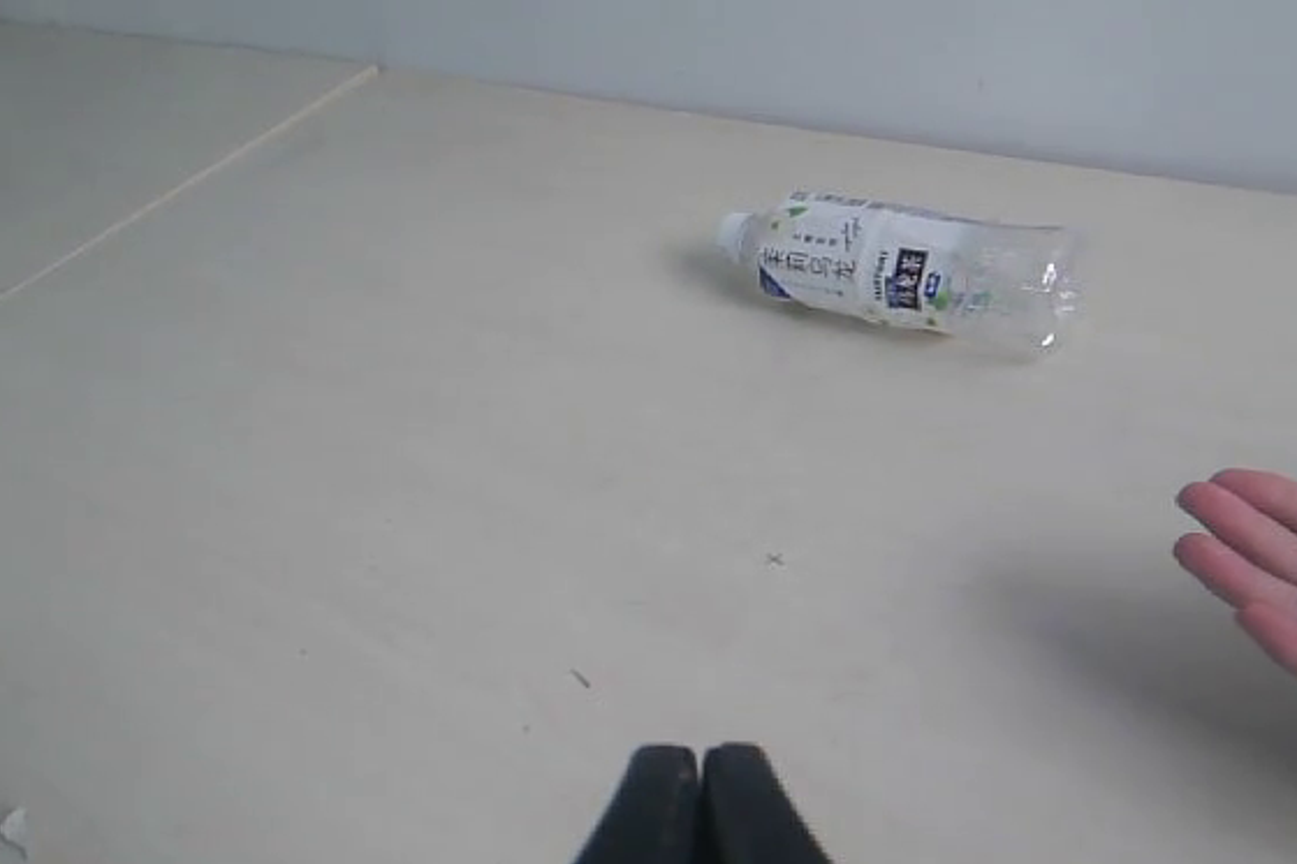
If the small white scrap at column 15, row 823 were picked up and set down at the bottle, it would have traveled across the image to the right.
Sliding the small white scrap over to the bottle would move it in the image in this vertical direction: up.
